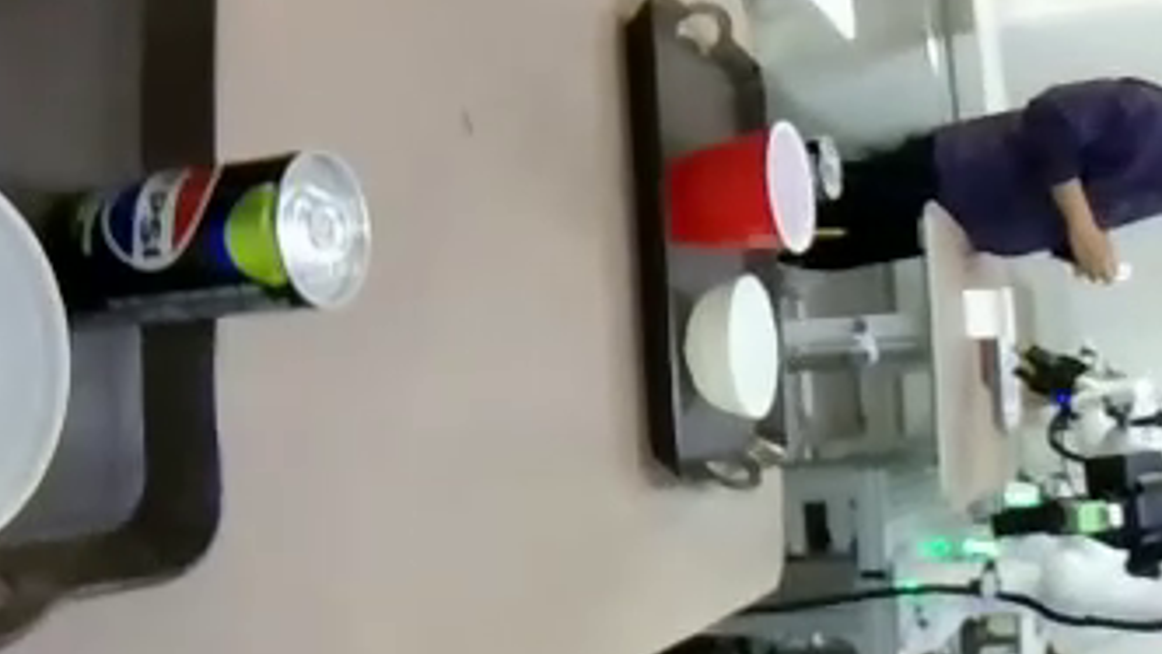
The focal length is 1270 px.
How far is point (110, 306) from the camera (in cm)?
43.2
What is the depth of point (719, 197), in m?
1.068
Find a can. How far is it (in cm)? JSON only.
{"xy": [243, 232], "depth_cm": 39.6}
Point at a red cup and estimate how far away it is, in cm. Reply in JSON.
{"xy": [743, 194], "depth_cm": 106.0}
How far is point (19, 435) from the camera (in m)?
0.372
